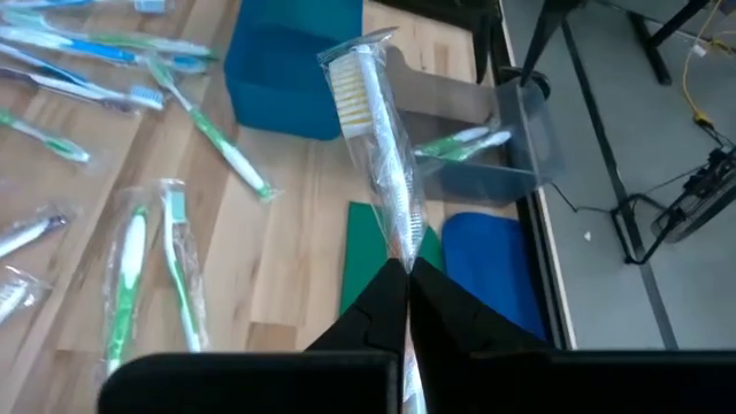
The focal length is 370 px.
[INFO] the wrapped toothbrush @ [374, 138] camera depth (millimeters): 113
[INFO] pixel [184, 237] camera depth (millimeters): 311
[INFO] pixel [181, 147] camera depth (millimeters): 349
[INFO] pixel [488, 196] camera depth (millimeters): 407
